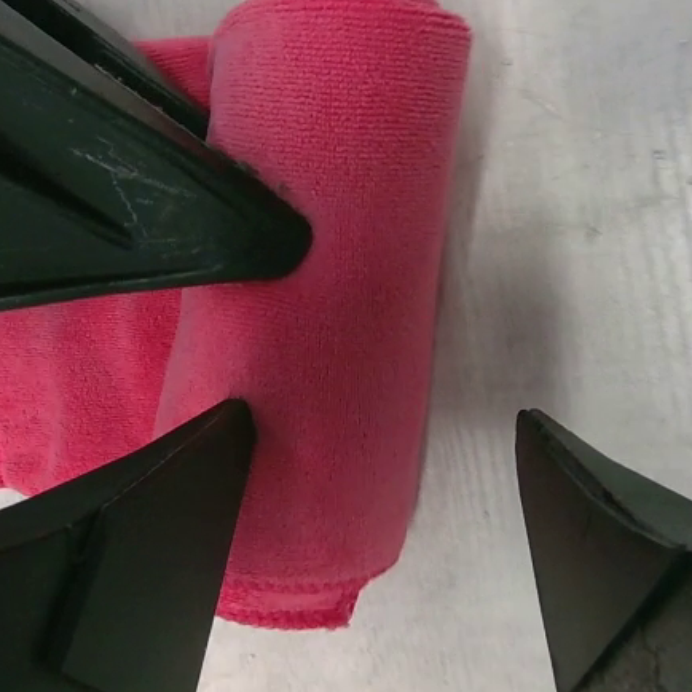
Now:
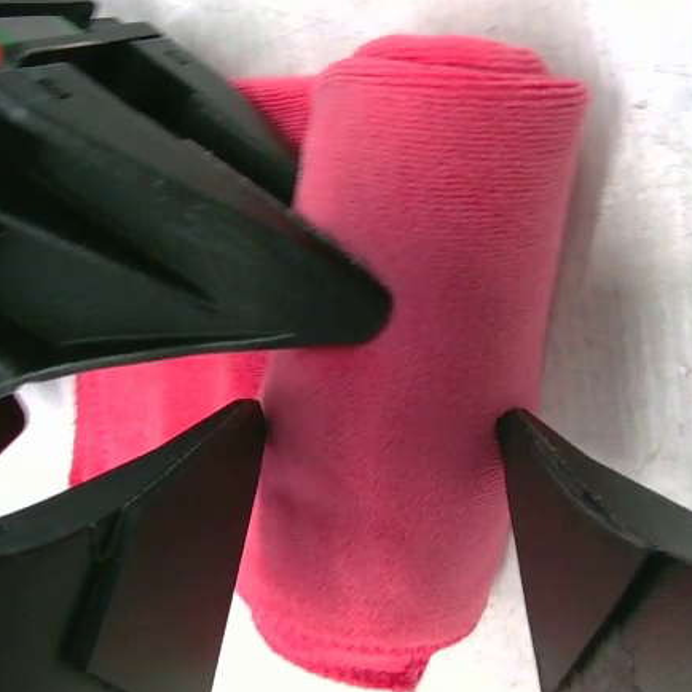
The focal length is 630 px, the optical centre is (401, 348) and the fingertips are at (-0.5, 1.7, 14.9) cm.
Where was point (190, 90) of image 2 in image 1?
[90, 31]
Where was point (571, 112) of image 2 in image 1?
[466, 45]
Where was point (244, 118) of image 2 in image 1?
[146, 65]
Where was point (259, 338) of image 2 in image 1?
[176, 274]
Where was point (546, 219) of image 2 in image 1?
[447, 144]
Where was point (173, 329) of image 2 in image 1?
[80, 267]
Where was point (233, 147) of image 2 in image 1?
[140, 86]
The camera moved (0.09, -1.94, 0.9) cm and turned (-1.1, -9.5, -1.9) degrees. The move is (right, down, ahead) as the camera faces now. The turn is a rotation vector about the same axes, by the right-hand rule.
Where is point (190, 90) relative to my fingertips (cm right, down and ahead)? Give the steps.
Same point in image 1: (90, 31)
Lens distortion: small
Corrected for the turn = (90, 31) rotated by (1.1, 9.5, 1.9) degrees = (219, 28)
Parallax in y = 28 - 90 = -62 px
Pixels from centre = 28 - 348 = -320 px
Depth = (focal length * move down - pixels from centre * move ahead) / parallax = (630 * (-1.94) - (-320) * 0.9) / (-62) = (-1222.2 - (-288)) / (-62) = -934.2 / (-62) = 15.1 cm
Right of the camera = (x - centre x) * depth / focal length = (190 - 401) * 15.1 / 630 = -5.1 cm
Down from the camera = (y - centre y) * depth / focal length = (90 - 348) * 15.1 / 630 = -6.2 cm
Offset = (right, down, depth) - fingertips = (-5.1, -6.2, 15.1) - (-0.5, 1.7, 14.9) = (-4.6, -7.9, 0.2) cm
Would the fingertips close on that exact spot? no
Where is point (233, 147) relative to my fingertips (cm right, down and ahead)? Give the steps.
Same point in image 1: (140, 86)
Lens distortion: small
Corrected for the turn = (140, 86) rotated by (1.1, 9.5, 1.9) degrees = (262, 79)
Parallax in y = 79 - 147 = -68 px
Pixels from centre = 79 - 348 = -269 px
Depth = (focal length * move down - pixels from centre * move ahead) / parallax = (630 * (-1.94) - (-269) * 0.9) / (-68) = (-1222.2 - (-242.1)) / (-68) = -980.1 / (-68) = 14.4 cm
Right of the camera = (x - centre x) * depth / focal length = (233 - 401) * 14.4 / 630 = -3.8 cm
Down from the camera = (y - centre y) * depth / focal length = (147 - 348) * 14.4 / 630 = -4.6 cm
Offset = (right, down, depth) - fingertips = (-3.8, -4.6, 14.4) - (-0.5, 1.7, 14.9) = (-3.3, -6.3, -0.5) cm
Would the fingertips close on that exact spot? no
